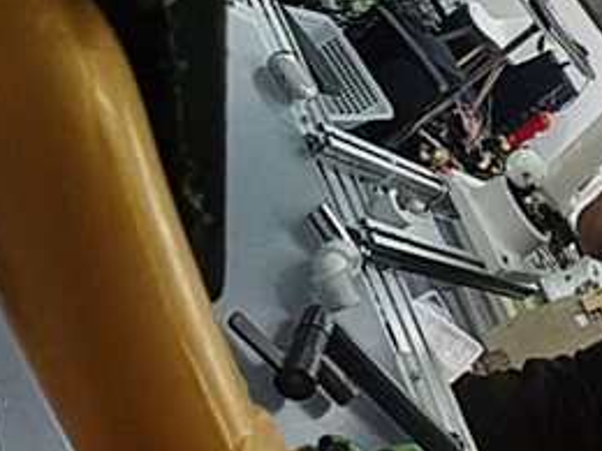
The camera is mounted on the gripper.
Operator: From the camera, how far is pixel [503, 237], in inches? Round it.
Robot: Estimated at 38 inches.
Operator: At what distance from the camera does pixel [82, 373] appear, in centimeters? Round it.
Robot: The camera is 6 centimeters from pixel [82, 373].
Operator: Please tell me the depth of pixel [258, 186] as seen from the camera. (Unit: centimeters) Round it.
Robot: The camera is 69 centimeters from pixel [258, 186].
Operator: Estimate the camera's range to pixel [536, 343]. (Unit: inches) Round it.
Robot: Maybe 94 inches.
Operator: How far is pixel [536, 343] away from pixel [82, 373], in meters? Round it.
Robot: Estimated: 2.47 meters.
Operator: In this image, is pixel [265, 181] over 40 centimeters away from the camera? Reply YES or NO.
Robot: YES.
